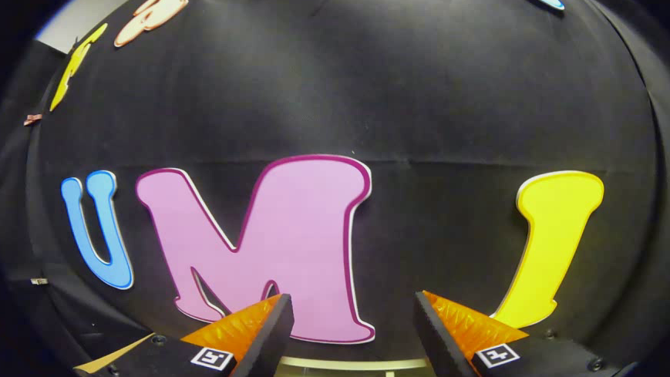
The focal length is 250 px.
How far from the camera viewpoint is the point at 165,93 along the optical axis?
10.79 inches

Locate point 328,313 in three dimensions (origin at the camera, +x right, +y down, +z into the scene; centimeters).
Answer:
(-1.0, 18.2, 28.3)

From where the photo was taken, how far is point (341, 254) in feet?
0.869

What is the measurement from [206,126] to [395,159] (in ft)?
0.753

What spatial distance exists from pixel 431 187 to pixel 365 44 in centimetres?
19.3

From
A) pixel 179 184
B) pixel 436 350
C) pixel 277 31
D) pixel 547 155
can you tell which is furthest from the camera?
pixel 179 184

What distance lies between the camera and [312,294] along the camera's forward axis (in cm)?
28.0

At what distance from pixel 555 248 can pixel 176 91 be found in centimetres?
56.5

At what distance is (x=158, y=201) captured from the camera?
0.290 meters

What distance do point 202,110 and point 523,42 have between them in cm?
42.8

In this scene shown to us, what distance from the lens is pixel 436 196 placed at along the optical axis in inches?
9.47

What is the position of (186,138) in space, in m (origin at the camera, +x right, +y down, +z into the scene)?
(-0.193, -0.073, 0.275)

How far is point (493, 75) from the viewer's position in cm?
20.9

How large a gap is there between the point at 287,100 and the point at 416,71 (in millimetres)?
143

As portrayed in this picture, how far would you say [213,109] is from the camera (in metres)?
0.267

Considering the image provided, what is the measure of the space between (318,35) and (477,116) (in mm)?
207

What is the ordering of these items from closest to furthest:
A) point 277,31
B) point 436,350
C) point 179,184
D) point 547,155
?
point 436,350 → point 547,155 → point 277,31 → point 179,184

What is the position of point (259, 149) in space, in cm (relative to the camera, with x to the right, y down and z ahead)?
(-8.4, -4.9, 26.3)

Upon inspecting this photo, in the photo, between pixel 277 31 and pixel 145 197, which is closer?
pixel 277 31

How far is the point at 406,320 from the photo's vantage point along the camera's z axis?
0.271 meters

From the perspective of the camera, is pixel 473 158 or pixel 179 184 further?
pixel 179 184

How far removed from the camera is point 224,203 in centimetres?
27.7

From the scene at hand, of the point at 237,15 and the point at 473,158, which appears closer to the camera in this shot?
the point at 473,158
